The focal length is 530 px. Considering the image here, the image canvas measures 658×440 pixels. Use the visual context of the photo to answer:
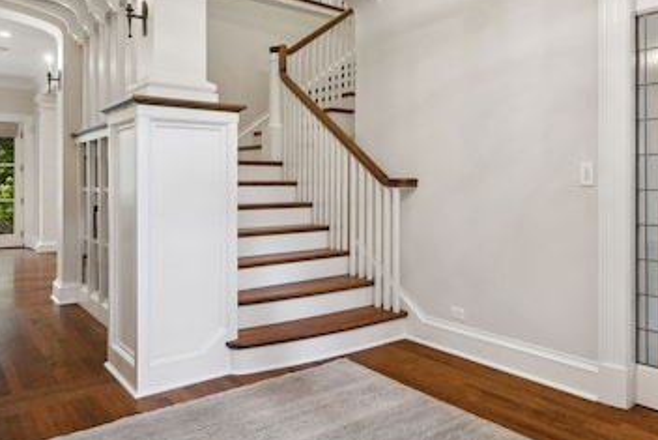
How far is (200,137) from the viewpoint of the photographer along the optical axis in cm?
311

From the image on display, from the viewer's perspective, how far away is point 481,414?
2675 mm

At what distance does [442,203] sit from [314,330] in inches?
47.7

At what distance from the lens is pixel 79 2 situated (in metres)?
4.53

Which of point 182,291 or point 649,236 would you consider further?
point 182,291

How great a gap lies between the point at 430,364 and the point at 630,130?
1.84m

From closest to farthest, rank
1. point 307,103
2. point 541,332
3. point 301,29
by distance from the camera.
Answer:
point 541,332
point 307,103
point 301,29

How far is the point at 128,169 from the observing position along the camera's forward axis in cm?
312

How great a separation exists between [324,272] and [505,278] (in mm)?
1475

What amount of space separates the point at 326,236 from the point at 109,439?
2.29m

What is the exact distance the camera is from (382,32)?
4029mm

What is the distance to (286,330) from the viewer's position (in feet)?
11.4

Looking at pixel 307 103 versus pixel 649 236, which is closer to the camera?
pixel 649 236

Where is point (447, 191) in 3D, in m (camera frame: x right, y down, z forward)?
(0.83, -0.20, 3.60)

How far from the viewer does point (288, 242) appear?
4285 millimetres

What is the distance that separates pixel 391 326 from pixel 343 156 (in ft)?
4.51

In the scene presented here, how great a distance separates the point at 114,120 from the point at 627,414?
3.24 m

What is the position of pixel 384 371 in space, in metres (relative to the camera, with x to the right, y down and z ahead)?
(0.35, 0.91, 3.30)

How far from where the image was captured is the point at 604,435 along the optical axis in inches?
94.3

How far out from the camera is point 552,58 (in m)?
2.84

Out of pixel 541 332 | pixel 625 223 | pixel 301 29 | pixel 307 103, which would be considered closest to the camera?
pixel 625 223

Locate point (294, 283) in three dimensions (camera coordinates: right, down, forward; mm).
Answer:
(-239, 457, 4018)

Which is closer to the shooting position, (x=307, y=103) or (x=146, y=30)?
(x=146, y=30)
